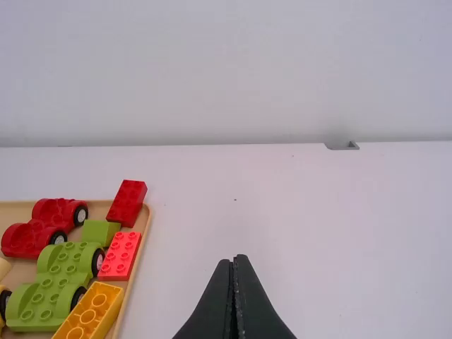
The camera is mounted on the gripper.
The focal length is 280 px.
Q1. Is the orange brick seen at (x=90, y=313) inside 30 cm of the manipulator's finger tips?
A: Yes
B: No
A1. A

